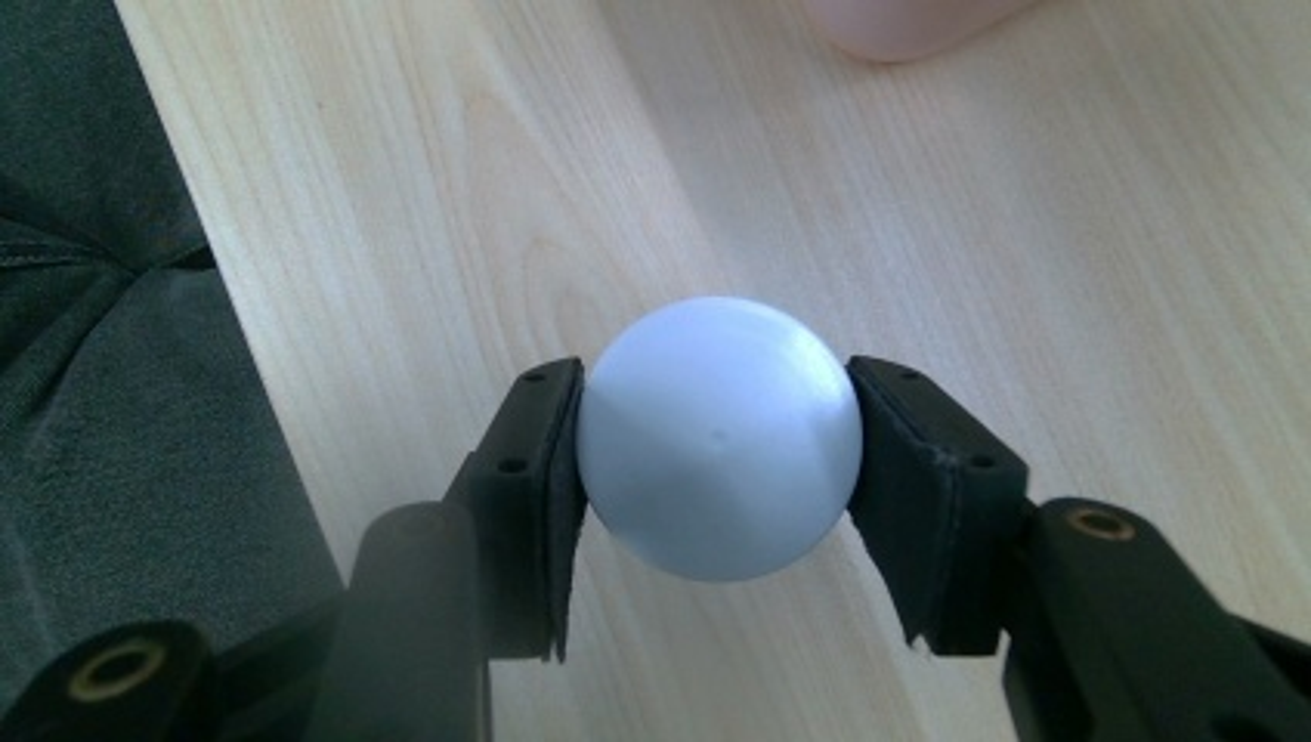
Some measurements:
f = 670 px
the pale white ball real width:
0.038 meters
